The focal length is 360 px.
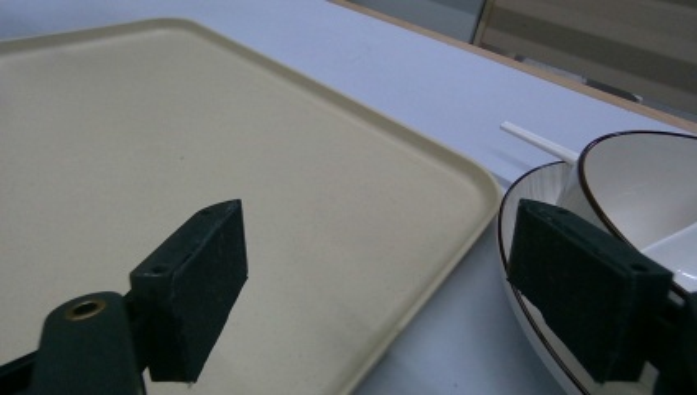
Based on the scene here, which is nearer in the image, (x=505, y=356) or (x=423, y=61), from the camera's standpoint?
(x=505, y=356)

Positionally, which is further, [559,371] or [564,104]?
[564,104]

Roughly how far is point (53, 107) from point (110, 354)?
0.889ft

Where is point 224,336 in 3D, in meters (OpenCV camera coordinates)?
(-0.048, 0.054, 0.137)

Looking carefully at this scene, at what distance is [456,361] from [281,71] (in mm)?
258

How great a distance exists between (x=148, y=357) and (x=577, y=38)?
4.725 ft

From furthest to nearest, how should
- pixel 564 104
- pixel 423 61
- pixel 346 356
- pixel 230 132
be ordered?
pixel 423 61
pixel 564 104
pixel 230 132
pixel 346 356

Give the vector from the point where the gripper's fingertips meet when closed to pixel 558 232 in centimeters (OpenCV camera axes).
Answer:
(3.9, 0.2, -3.2)

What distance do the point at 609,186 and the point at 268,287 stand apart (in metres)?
0.152

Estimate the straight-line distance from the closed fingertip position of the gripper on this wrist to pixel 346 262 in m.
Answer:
0.063

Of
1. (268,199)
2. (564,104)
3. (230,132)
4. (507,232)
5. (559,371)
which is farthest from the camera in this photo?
(564,104)

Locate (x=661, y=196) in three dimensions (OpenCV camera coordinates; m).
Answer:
(0.137, 0.000, 0.155)

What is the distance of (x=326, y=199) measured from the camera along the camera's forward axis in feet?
0.658

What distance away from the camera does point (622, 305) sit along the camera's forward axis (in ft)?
0.211

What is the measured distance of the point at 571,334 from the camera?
0.078 m

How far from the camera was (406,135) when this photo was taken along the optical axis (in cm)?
24.9

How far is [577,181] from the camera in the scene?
125mm

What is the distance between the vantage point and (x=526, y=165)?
251 millimetres

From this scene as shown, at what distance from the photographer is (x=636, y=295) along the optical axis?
0.063 metres

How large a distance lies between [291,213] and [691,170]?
0.594ft

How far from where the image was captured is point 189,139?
232mm

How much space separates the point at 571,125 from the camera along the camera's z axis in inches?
11.94

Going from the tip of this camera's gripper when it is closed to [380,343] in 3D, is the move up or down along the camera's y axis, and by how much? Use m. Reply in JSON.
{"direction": "down", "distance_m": 0.051}

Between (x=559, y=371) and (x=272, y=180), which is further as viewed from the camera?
(x=272, y=180)

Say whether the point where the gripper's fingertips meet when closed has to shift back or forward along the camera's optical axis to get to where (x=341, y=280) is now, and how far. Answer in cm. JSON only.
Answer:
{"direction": "forward", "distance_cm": 4.9}

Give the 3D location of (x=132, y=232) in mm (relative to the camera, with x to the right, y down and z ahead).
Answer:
(-103, 17, 170)

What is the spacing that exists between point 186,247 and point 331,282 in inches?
3.90
